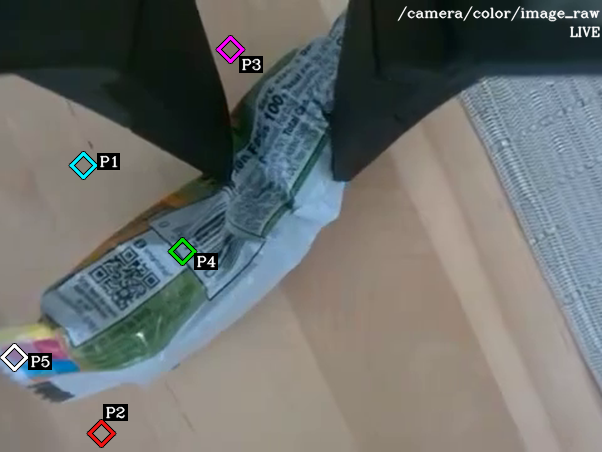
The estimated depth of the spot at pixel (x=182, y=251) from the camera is 8.2 cm.
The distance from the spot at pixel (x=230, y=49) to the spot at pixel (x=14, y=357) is 8.8 cm.
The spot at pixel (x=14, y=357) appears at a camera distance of 7.9 cm.
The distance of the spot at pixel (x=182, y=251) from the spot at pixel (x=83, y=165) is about 4.4 cm.
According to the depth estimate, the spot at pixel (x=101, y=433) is 9.9 cm from the camera.
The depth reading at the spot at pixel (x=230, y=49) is 11.2 cm.
